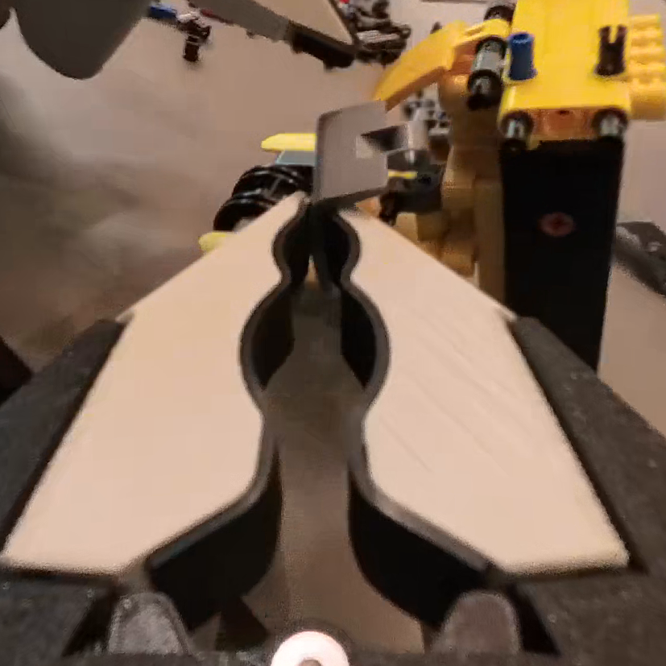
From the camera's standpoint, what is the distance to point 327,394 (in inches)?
7.89

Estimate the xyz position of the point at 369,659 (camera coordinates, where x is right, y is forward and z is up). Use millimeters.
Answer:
(3, 57, -26)

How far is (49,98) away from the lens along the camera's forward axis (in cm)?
22.4

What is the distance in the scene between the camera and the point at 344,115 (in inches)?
5.16

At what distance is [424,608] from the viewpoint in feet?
0.254

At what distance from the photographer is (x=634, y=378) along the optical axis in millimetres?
249

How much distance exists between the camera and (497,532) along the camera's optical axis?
2.76 inches

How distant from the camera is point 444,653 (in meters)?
0.057

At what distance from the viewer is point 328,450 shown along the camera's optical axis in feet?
0.627

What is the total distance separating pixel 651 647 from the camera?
62mm
